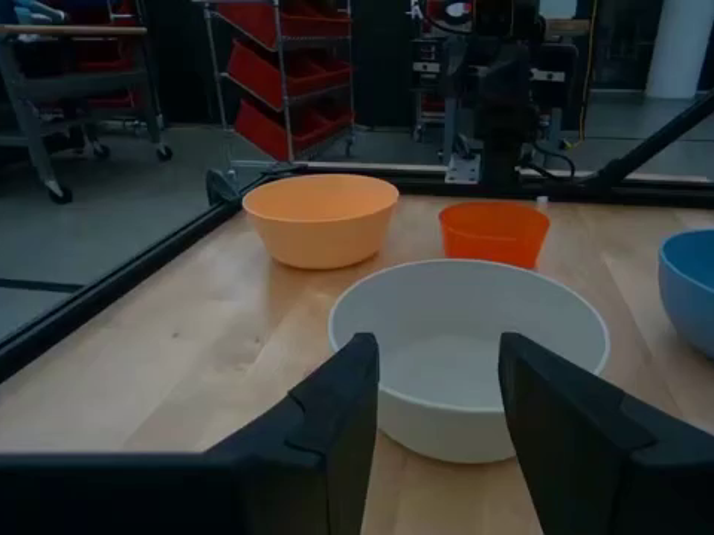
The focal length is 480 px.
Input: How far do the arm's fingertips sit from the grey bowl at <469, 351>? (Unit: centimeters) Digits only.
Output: 26.4
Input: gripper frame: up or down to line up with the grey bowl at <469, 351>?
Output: down
